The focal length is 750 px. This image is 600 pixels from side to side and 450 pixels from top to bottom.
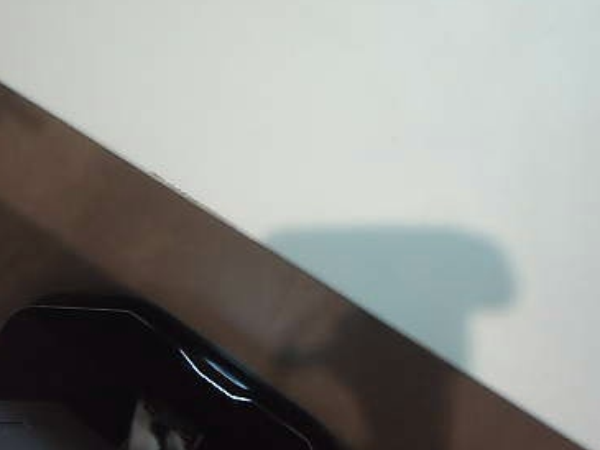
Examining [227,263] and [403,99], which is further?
[227,263]

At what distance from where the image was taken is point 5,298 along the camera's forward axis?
1.066m

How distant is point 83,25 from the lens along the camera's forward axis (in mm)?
295

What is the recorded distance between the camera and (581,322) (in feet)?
0.842

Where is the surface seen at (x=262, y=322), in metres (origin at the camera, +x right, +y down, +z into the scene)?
(-0.051, 0.131, 1.016)

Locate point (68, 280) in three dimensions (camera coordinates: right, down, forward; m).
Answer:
(-0.332, 0.080, 1.055)

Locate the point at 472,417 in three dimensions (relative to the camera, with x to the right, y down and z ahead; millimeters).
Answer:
(212, 238, 974)

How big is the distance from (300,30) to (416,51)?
0.044 m

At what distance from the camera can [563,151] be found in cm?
26.5

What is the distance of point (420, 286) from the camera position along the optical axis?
265 mm

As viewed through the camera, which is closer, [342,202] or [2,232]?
[342,202]

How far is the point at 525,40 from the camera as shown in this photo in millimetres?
271

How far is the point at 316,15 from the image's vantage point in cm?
28.3

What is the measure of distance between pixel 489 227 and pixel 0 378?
0.808 meters

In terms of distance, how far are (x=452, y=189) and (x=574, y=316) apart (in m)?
0.056

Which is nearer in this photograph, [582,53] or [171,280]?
[582,53]

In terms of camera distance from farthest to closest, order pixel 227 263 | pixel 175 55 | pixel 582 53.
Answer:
pixel 227 263, pixel 175 55, pixel 582 53

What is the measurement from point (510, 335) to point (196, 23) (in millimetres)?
162

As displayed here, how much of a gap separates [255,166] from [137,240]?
2.631 feet

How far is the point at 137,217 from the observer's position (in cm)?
105.3

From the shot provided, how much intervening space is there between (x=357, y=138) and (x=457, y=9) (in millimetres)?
60

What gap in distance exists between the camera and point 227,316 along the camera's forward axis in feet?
3.353

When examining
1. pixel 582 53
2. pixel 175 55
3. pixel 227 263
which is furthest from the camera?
pixel 227 263
